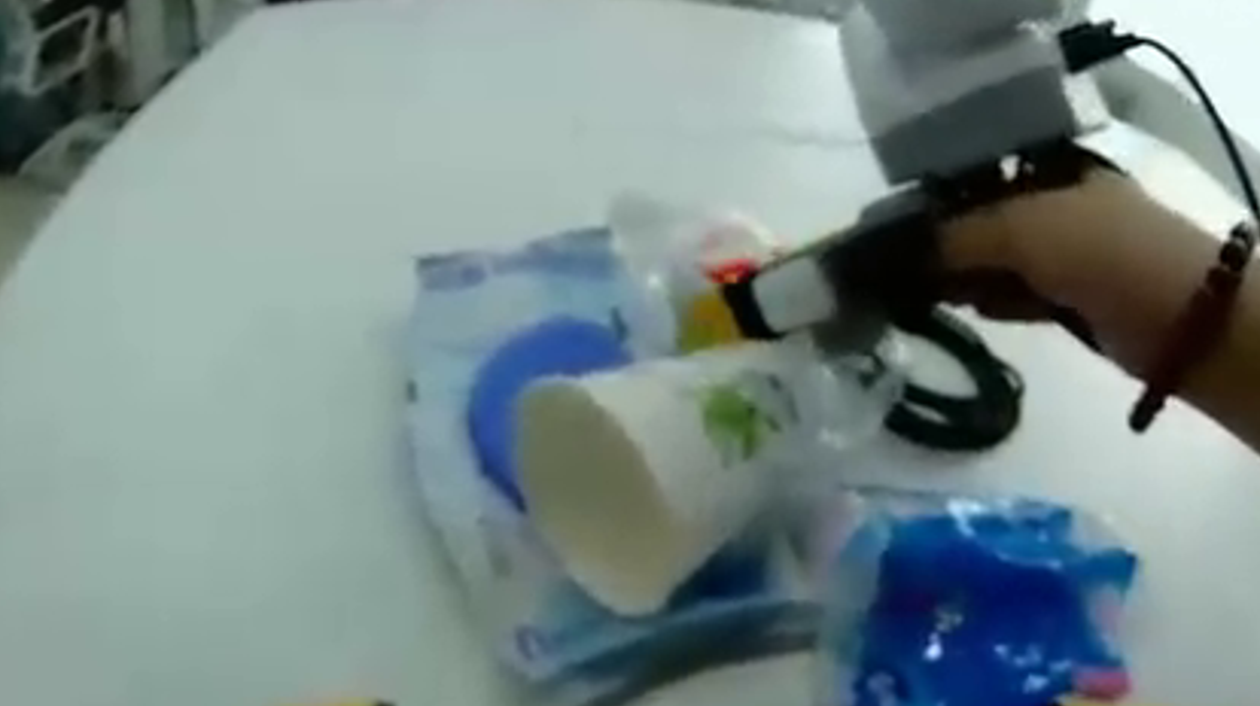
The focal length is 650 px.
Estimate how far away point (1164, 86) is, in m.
1.788
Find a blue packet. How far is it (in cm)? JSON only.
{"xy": [969, 607], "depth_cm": 21.8}
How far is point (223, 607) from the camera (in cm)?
16.7
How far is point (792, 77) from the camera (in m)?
0.665
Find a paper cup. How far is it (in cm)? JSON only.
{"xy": [649, 461], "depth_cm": 15.4}
